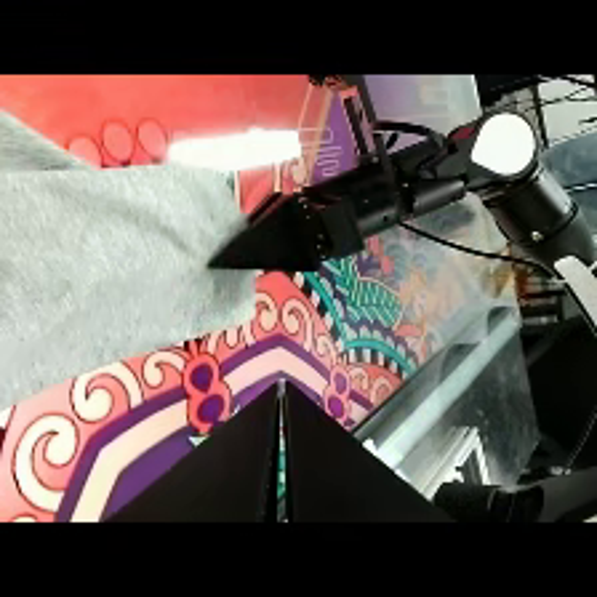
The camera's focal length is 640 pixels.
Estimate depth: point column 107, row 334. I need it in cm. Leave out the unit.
45.7
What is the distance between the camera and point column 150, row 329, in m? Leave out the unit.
0.490
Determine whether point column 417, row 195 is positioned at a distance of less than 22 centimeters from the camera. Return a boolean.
False
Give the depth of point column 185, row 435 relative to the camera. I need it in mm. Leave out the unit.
510
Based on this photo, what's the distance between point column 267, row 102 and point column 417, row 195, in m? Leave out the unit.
0.206
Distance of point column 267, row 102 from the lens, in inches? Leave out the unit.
25.2
